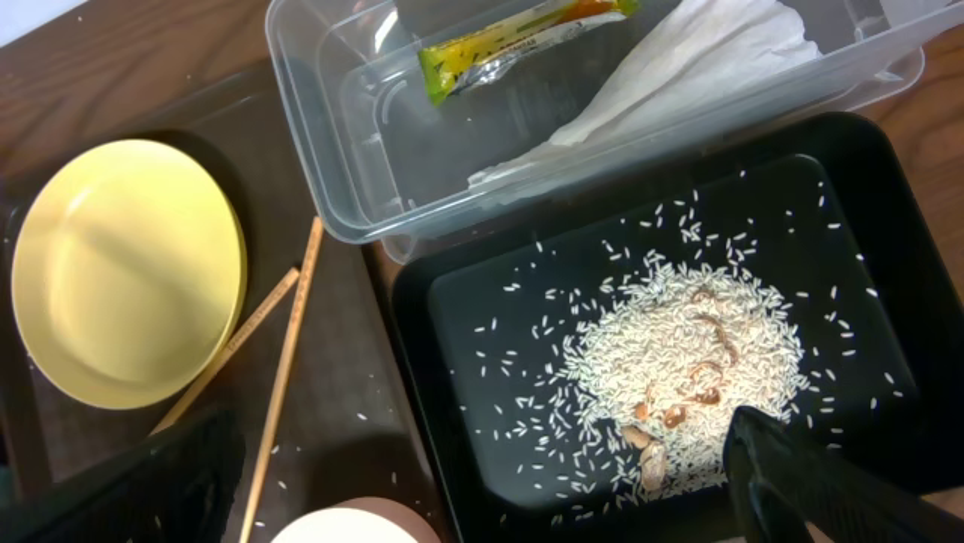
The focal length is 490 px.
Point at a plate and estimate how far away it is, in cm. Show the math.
Pixel: (128, 281)
Opposite edges: (36, 365), (216, 184)
Apparent size = √((216 - 36)² + (365 - 184)²) = 255 px
True size ≈ 18.4 cm
Depth = focal length · true size / apparent size = 490 · 18.4 / 255 = 35.4 cm
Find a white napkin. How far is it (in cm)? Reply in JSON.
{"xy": [725, 42], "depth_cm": 27.7}
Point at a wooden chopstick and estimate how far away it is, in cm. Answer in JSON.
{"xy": [312, 248], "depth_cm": 33.2}
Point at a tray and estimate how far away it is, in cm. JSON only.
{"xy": [824, 159], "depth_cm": 27.6}
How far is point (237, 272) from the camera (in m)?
0.329
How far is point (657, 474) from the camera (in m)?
0.282
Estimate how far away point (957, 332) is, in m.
0.240
